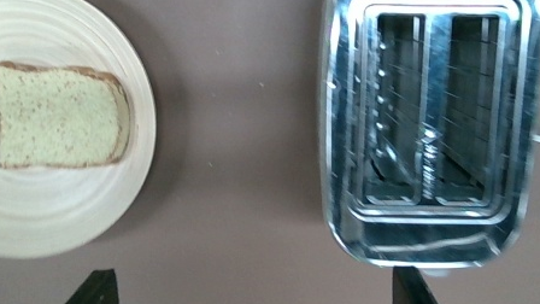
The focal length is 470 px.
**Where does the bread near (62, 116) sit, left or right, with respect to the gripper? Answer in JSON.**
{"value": "left"}

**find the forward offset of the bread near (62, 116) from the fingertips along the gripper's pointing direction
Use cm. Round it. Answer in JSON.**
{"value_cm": 35}

